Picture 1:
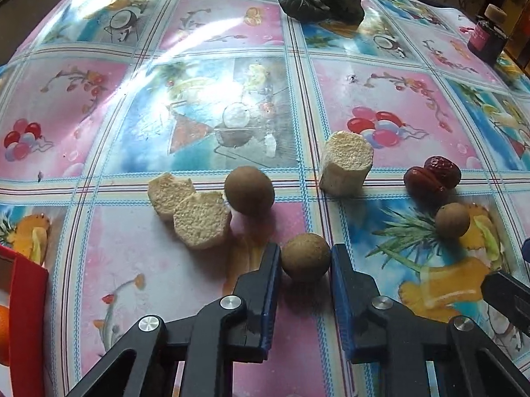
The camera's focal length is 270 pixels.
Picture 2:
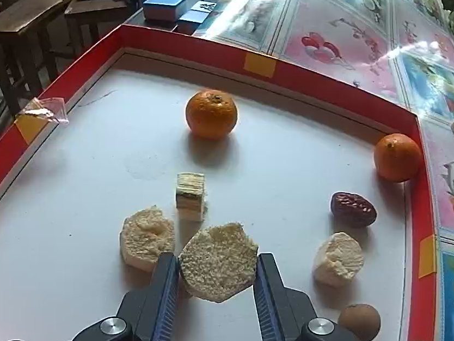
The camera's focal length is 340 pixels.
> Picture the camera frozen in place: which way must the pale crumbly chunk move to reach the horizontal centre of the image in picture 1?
Left.
